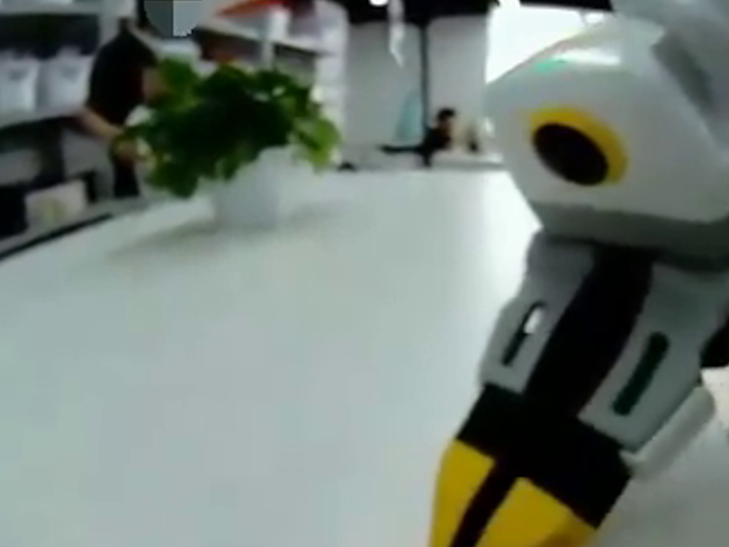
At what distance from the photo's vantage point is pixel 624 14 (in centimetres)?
11.3

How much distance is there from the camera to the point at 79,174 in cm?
239.4

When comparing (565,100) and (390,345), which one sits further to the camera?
(390,345)

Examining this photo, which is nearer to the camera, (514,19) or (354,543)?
(354,543)

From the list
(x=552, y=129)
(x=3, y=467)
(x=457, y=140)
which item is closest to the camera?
(x=552, y=129)

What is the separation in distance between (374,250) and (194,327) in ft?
0.864

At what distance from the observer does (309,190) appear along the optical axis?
123.5 centimetres

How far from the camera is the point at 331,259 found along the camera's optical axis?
1.766 feet

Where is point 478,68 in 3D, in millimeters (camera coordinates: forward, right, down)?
(4459, 1091, -2128)

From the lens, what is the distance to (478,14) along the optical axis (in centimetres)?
434.7

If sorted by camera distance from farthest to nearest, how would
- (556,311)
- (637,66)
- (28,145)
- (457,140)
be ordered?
(457,140) > (28,145) > (556,311) > (637,66)

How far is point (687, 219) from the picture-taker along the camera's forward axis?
0.348 ft

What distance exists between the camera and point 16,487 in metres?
0.180

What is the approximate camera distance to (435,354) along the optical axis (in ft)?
0.986

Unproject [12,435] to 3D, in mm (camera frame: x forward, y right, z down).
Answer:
(226, -222, 85)

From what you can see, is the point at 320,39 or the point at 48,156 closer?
the point at 48,156

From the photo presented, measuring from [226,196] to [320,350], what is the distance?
0.511 metres

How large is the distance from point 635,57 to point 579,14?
5.167 metres

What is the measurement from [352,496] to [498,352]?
0.085 metres

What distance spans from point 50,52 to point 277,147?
2394 millimetres

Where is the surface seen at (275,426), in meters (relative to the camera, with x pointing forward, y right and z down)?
(0.230, -0.046, 0.076)

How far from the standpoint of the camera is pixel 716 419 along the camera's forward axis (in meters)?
0.209

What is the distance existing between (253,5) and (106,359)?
3737 millimetres
